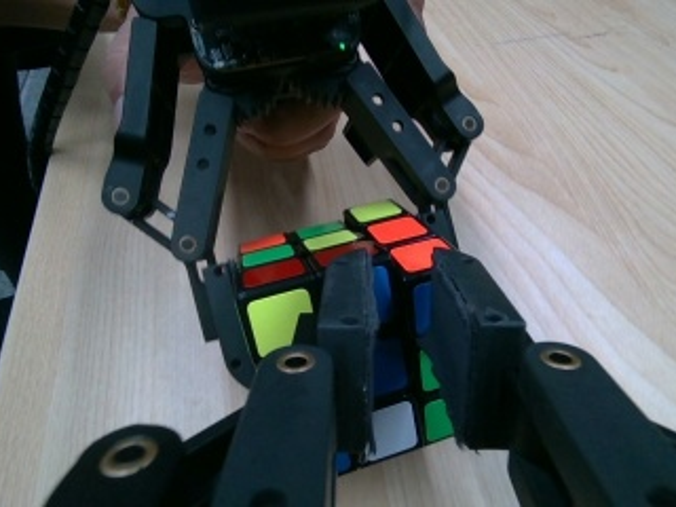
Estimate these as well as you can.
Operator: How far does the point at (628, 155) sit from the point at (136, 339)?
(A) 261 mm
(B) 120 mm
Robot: A
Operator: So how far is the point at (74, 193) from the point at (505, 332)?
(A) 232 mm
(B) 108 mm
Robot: A
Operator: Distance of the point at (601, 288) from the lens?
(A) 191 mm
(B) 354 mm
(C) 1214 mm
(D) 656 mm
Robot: A
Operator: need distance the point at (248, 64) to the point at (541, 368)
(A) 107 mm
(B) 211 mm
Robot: A
